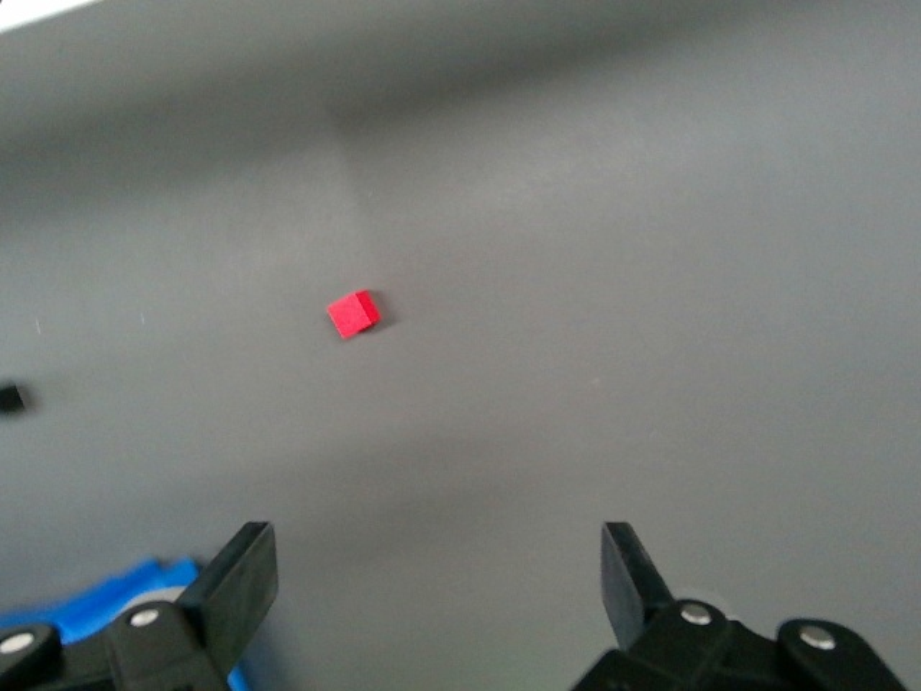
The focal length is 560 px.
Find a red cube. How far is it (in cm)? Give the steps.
Location: (353, 311)
Opposite edges: (334, 324), (375, 302)
Size in the image = sqrt((375 - 334)^2 + (324 - 302)^2) = 47 px
Actual size: about 4.8 cm
Distance from the camera = focal length * actual size / size in the image = 560 * 4.8 / 47 = 57.2 cm
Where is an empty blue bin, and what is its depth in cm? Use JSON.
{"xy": [101, 606], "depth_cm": 59.7}
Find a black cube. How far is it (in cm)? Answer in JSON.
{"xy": [9, 399], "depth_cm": 63.7}
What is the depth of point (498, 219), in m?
0.579
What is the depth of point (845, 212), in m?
0.558
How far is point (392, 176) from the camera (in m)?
0.579
